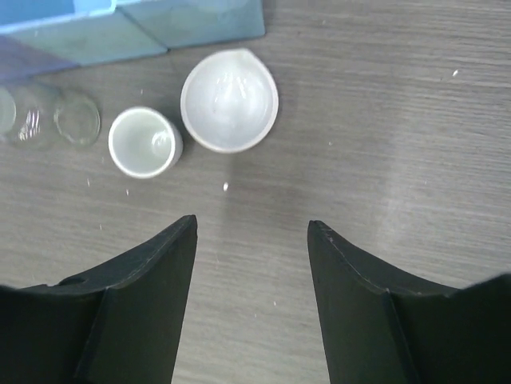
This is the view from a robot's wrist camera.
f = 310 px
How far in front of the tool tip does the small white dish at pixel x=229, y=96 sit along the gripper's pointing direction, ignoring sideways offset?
Something like 4.0 in.
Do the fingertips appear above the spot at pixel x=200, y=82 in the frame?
No.
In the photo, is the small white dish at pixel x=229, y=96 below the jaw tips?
No.
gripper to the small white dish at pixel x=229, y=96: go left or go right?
From what I can see, left.
